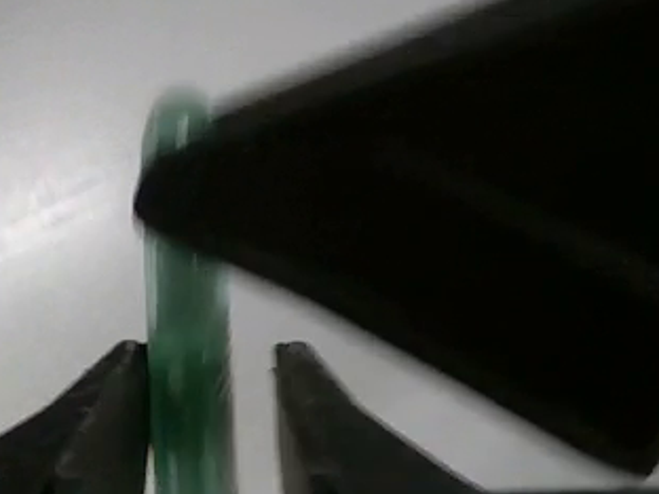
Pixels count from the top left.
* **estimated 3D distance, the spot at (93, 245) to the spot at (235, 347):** 7.3 cm
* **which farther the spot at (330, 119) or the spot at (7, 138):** the spot at (7, 138)
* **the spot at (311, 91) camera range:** 11.7 cm
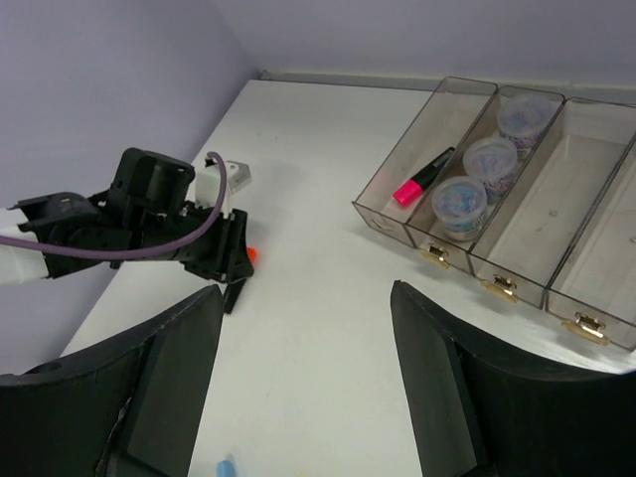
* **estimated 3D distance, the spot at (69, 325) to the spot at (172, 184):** 50.4 cm
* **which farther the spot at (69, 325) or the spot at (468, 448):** the spot at (69, 325)
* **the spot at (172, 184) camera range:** 40.7 cm
